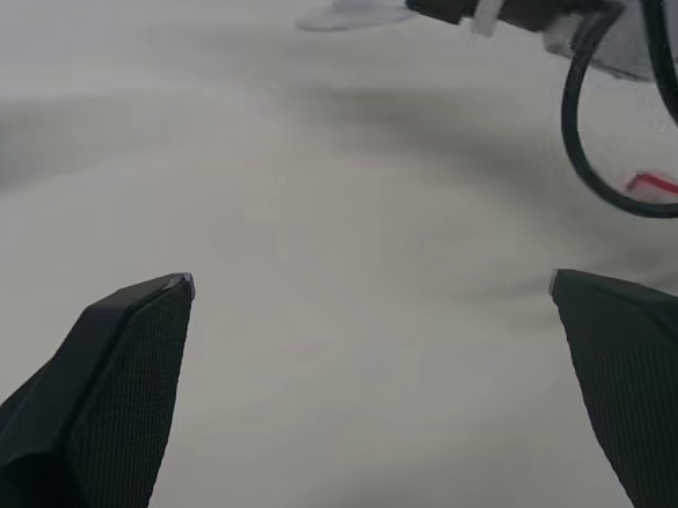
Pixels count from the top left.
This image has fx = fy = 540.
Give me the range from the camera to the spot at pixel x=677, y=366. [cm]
approx. 6.9 centimetres
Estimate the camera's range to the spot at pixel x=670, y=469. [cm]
approx. 7.0 centimetres
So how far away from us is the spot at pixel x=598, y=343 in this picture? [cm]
approx. 8.9 centimetres
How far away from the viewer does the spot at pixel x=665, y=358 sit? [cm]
approx. 7.2 centimetres
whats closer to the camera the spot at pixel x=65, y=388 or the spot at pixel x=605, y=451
the spot at pixel x=65, y=388
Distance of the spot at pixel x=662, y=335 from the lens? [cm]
approx. 7.3 centimetres
